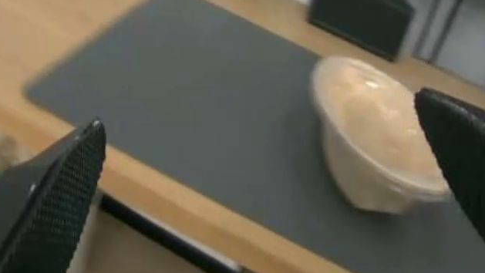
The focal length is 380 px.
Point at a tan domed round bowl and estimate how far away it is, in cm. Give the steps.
Location: (373, 139)
Edges: (342, 56), (400, 212)
Span in the image = √((400 − 342)² + (212 − 56)²) = 166 px
True span ≈ 16.8 cm
Distance = focal length × true span / span in the image = 380 × 16.8 / 166 = 38.5 cm
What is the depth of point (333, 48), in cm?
70.7
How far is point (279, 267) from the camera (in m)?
0.273
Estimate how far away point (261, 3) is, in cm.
75.8
